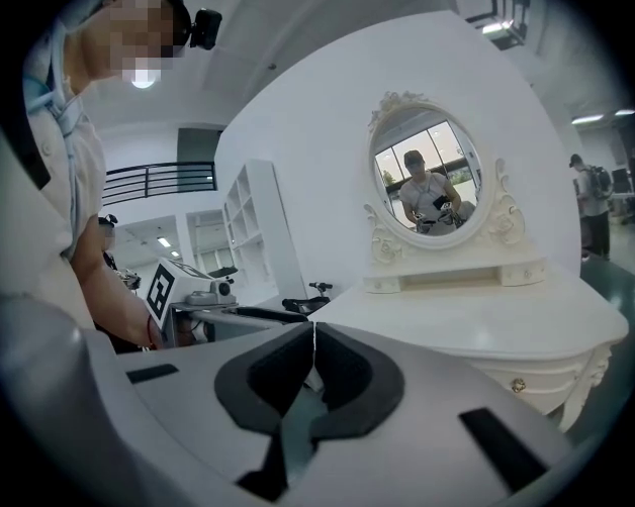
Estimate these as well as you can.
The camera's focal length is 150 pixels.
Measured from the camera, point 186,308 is 12 cm away.
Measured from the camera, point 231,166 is 207 cm away.
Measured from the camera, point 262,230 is 112 cm away.
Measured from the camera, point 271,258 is 113 cm away.
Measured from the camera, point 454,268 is 42 cm away.
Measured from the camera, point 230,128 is 198 cm away.
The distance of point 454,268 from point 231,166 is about 288 cm.
